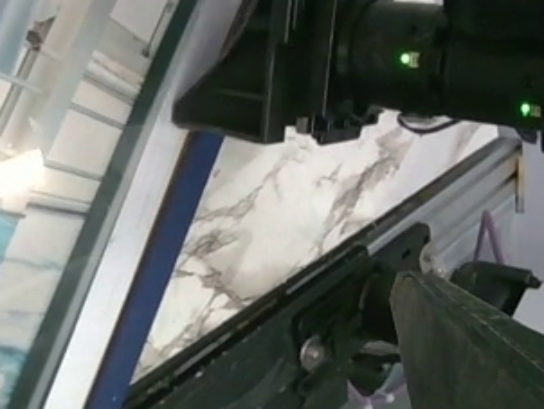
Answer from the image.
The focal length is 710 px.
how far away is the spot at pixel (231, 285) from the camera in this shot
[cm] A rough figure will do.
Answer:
50 centimeters
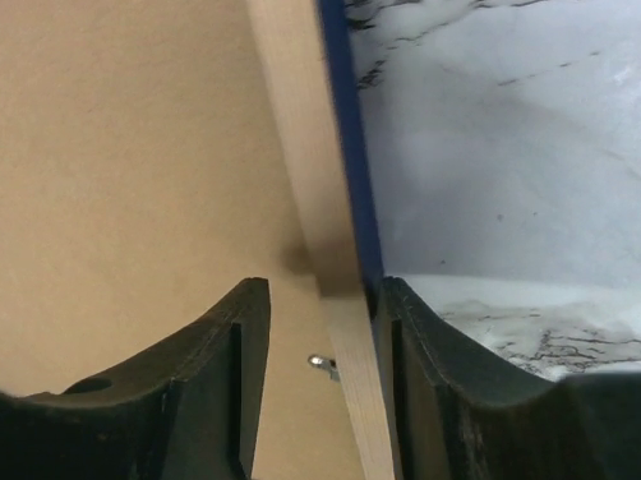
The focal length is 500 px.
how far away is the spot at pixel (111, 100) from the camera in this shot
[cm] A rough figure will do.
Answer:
15 centimeters
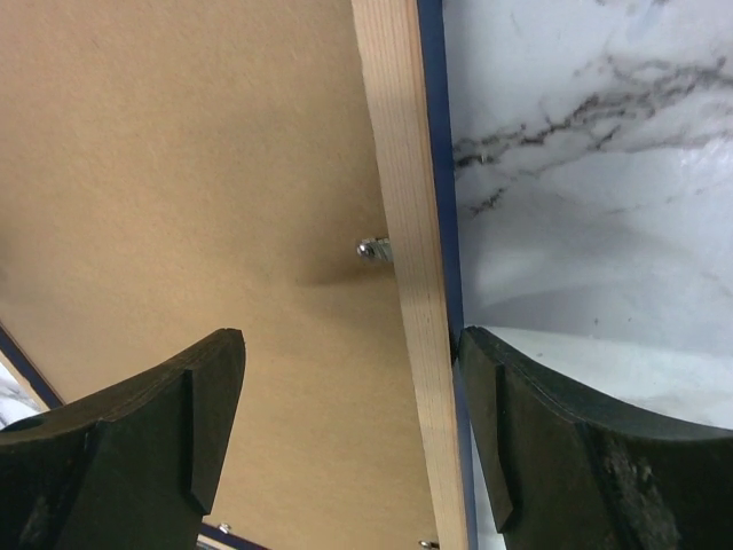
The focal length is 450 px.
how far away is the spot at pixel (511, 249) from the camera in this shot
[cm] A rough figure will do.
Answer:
14 centimeters
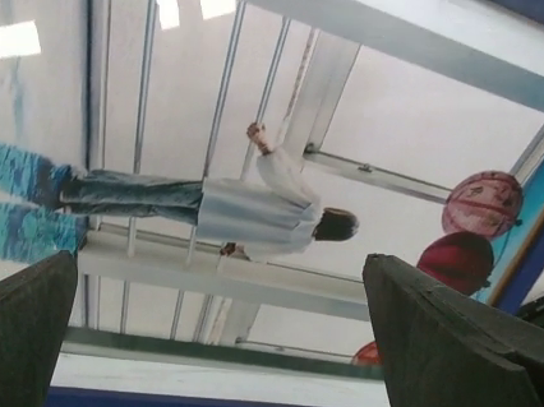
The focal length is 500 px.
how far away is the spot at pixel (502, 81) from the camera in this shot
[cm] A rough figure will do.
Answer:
30 centimeters
